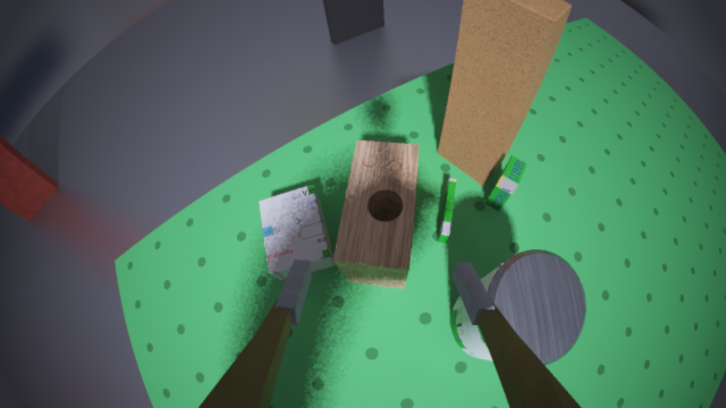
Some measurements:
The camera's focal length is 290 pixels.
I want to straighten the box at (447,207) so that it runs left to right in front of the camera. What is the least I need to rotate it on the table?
Approximately 75 degrees
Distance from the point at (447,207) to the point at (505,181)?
Approximately 0.061m
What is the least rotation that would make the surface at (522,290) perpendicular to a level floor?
Approximately 90 degrees
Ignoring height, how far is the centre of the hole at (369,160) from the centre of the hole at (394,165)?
Approximately 0.021m
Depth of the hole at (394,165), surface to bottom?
Approximately 0.003m
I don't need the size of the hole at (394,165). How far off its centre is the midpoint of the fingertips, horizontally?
Approximately 0.099m
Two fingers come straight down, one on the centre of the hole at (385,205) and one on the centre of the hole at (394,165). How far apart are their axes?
Approximately 0.036m
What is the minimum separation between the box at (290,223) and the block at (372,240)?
Approximately 0.015m
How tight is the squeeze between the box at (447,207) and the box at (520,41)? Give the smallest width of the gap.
Approximately 0.027m
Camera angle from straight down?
Approximately 27 degrees
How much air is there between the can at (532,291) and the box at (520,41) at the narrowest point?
Approximately 0.106m
